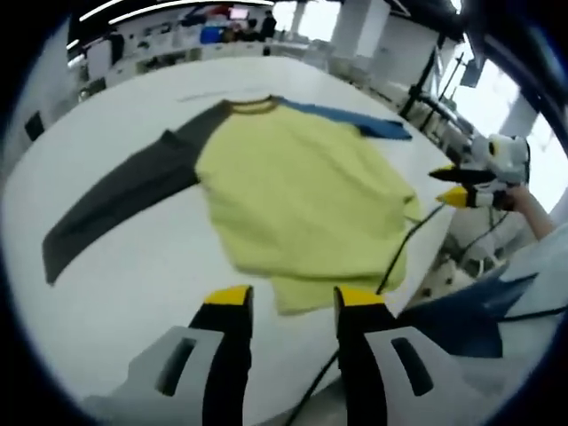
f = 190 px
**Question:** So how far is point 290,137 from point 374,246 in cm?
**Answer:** Somewhere around 21.9 cm.

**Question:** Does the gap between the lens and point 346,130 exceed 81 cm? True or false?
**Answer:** False.

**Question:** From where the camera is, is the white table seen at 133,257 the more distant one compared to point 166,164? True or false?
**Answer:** False.

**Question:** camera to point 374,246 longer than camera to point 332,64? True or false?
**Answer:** False.

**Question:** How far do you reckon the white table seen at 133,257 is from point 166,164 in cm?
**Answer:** Estimated: 13.9 cm.

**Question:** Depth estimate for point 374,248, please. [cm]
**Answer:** Depth: 20.1 cm.

